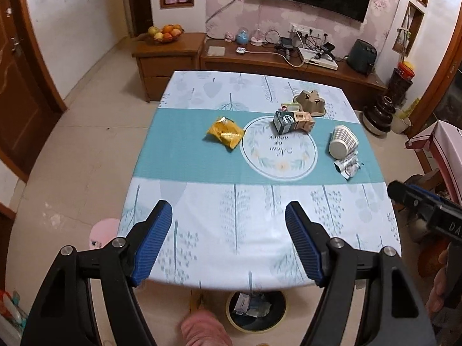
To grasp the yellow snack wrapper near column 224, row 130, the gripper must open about three inches.
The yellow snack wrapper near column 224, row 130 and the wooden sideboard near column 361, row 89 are sixty-eight inches apart.
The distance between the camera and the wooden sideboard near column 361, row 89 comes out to sixty inches.
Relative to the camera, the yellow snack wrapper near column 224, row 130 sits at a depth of twenty inches.
